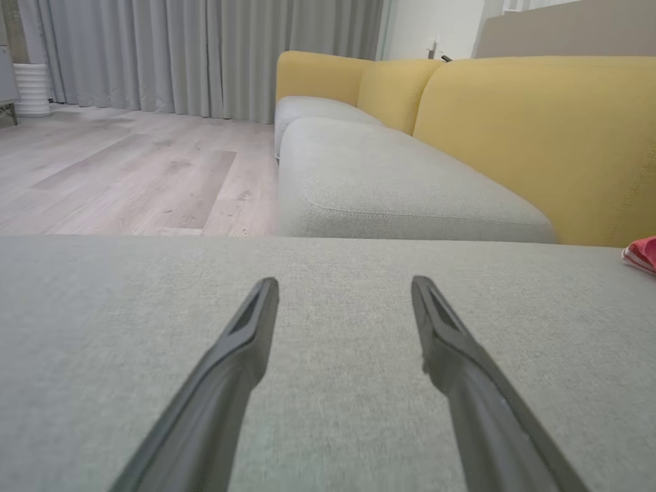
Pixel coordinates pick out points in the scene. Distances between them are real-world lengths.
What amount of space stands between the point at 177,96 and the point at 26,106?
1190mm

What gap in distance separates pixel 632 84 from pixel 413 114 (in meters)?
1.059

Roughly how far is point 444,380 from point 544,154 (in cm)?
88.4

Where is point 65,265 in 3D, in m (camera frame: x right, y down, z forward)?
(-0.219, 0.016, 0.280)

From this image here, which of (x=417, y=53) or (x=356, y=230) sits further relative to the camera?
(x=417, y=53)

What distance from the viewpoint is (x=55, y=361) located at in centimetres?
18.5

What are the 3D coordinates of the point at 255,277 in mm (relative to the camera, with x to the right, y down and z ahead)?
(-60, 26, 281)

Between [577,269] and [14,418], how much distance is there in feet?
1.600

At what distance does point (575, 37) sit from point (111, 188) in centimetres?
182.0

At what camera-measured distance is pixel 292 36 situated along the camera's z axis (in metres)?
3.168

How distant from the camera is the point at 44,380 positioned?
0.567 feet

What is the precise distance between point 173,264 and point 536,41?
154.2cm

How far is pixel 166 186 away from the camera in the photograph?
4.993ft

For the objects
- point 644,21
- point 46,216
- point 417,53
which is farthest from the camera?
point 417,53

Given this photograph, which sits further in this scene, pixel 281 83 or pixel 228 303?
pixel 281 83

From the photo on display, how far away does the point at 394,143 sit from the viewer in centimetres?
105.8

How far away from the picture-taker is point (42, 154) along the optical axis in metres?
1.740

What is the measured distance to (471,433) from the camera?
63 mm

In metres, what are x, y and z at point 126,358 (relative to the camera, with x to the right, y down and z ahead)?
(-0.115, 0.065, 0.191)

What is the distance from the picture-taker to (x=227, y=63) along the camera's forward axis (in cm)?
319.9

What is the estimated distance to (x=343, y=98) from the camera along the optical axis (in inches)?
103.46

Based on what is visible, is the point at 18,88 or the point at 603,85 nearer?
the point at 603,85

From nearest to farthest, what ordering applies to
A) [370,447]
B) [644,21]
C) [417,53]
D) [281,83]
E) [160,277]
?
[370,447]
[160,277]
[644,21]
[417,53]
[281,83]
